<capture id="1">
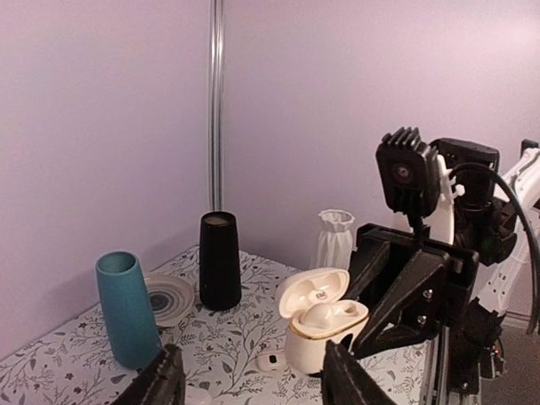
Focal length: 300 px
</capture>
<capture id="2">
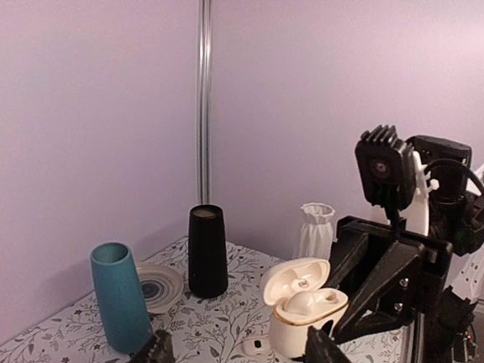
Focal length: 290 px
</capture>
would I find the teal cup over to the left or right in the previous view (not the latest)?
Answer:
Left
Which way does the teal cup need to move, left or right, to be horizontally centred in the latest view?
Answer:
Right
